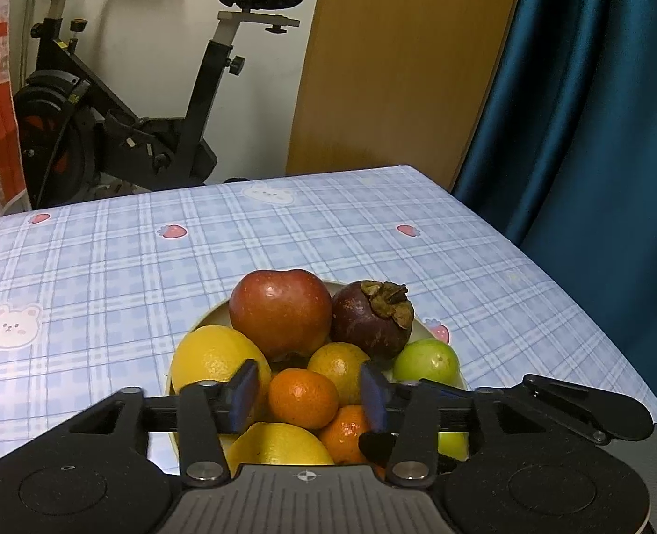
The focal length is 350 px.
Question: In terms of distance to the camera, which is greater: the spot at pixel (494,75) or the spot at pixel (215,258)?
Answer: The spot at pixel (494,75)

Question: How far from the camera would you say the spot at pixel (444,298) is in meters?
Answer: 0.333 meters

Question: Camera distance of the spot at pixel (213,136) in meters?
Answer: 1.150 meters

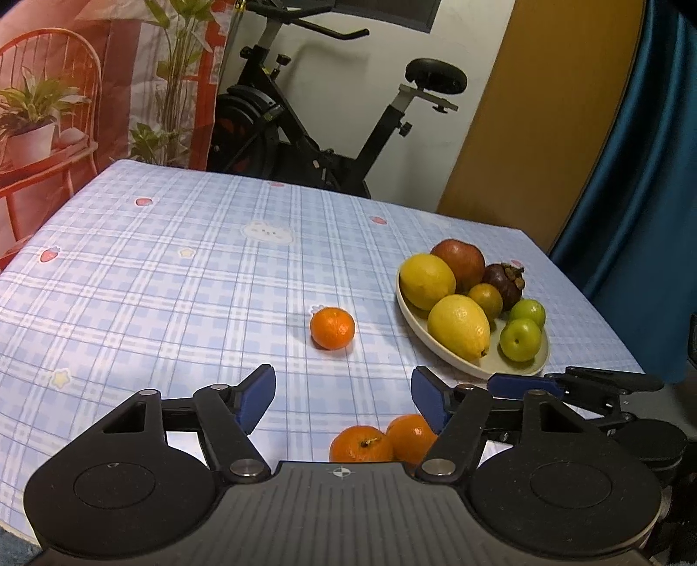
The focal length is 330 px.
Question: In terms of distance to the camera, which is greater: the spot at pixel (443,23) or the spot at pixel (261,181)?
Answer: The spot at pixel (443,23)

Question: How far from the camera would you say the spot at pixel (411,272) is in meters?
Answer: 0.317 meters

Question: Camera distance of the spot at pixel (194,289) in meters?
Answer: 0.280 meters

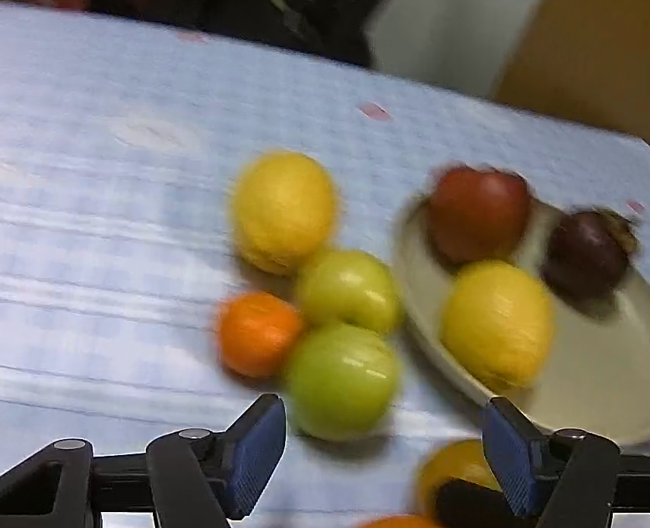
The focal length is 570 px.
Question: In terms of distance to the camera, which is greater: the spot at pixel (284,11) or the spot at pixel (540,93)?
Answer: The spot at pixel (284,11)

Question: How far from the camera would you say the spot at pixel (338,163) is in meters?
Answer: 0.386 meters

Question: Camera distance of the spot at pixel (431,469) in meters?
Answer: 0.202 meters

